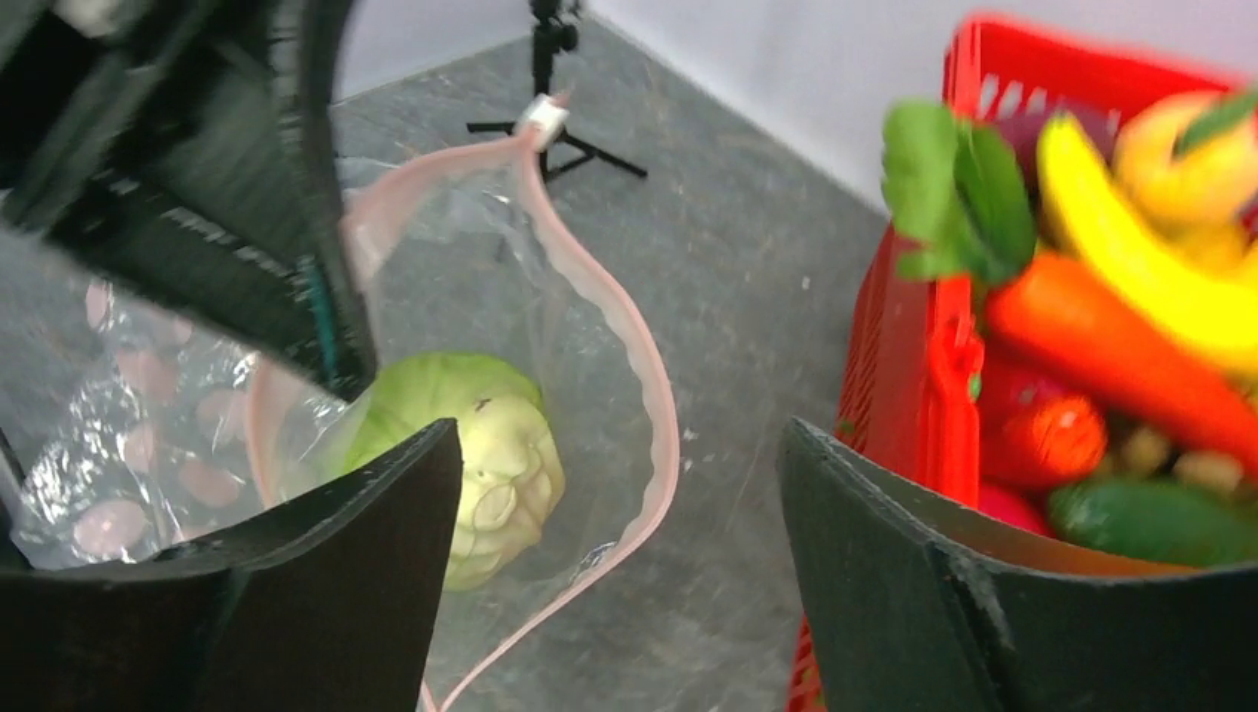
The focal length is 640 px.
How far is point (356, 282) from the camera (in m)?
0.181
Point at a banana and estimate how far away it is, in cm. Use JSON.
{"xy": [1199, 304], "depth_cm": 28.8}
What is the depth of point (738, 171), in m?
0.669
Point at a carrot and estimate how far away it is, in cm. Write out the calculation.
Pixel: (1059, 318)
Endpoints: (1108, 405), (1161, 334)
Apparent span = sqrt((1161 - 1108)**2 + (405 - 334)**2) = 89 px
Real span ~ 3.8 cm
Distance = focal length * real span / apparent span = 640 * 3.8 / 89 = 27.3 cm
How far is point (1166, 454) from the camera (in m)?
0.297
